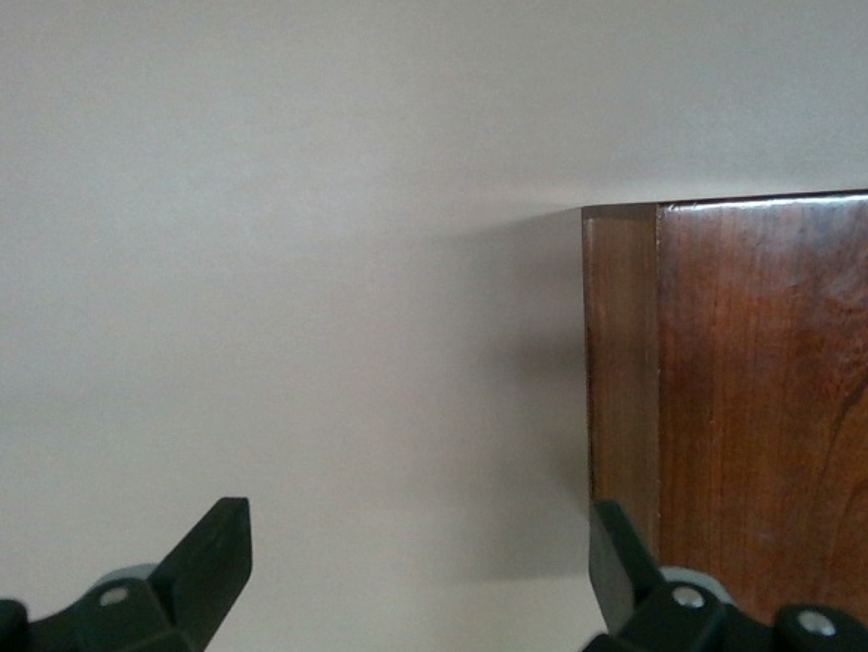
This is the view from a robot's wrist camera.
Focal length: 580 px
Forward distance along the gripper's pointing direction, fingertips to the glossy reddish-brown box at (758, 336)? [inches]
9.0 in ahead.
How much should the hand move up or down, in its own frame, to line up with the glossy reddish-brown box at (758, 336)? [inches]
Shift 1.0 in up.
